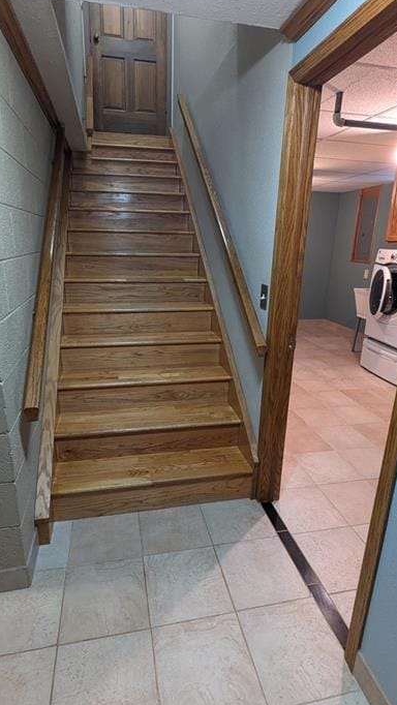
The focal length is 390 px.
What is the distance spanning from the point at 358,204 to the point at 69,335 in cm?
488

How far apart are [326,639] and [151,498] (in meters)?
0.93

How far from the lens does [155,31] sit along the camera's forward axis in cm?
437

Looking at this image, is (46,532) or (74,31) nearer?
(46,532)

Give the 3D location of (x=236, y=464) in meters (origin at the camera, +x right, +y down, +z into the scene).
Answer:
(0.20, 0.60, 2.08)

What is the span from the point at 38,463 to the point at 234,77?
92.8 inches

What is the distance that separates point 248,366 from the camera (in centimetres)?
215

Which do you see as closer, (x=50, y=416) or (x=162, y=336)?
(x=50, y=416)

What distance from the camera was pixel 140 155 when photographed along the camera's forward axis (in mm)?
3749

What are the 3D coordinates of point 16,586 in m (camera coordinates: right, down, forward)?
(-0.71, 0.91, 1.50)

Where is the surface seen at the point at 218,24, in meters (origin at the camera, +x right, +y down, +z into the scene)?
(0.13, -2.17, 2.55)

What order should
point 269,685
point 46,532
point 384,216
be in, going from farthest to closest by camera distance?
point 384,216, point 46,532, point 269,685

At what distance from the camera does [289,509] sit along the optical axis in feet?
6.63

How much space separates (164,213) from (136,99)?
2227mm

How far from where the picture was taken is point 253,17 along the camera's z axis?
1409mm

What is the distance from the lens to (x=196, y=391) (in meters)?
2.32

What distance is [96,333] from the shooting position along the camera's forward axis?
8.17 ft

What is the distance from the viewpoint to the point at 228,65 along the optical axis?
91.1 inches

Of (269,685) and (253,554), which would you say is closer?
(269,685)

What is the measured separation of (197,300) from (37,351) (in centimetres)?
153

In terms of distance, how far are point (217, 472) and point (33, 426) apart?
935mm

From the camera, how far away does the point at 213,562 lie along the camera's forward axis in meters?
1.67

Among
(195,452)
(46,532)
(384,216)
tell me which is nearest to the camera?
(46,532)
